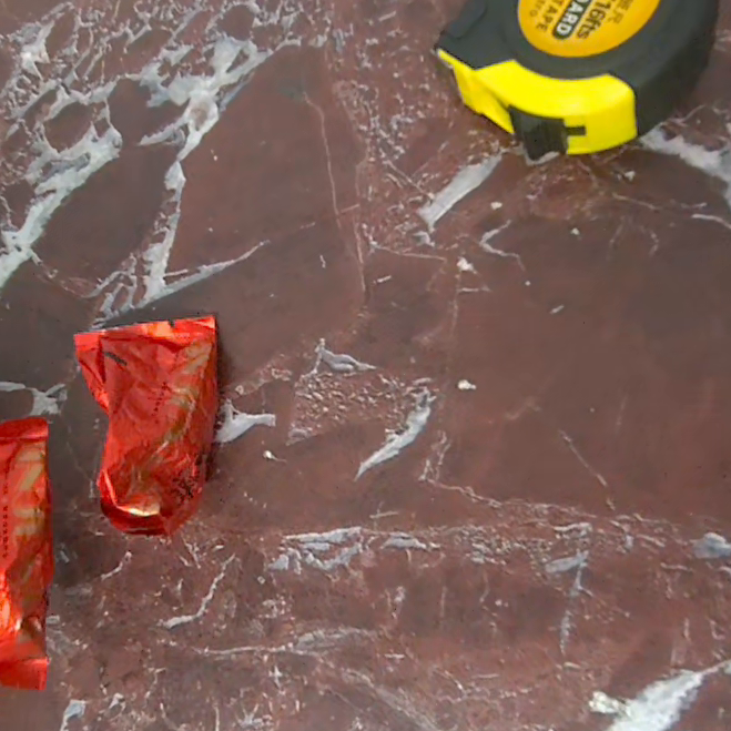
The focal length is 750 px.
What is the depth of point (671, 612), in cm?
22.3
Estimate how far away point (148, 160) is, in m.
0.321
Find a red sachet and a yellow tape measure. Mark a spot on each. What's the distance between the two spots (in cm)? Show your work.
Red sachet: pixel (151, 375), depth ≈ 27.4 cm
Yellow tape measure: pixel (579, 42), depth ≈ 22.4 cm
Gap across the image ≈ 16.4 cm
Depth gap = 27.4 - 22.4 = 5.0 cm
Total distance = sqrt(gap across the image^2 + depth gap^2) = sqrt(16.4^2 + 5.0^2) = 17.1 cm
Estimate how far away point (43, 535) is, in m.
0.274
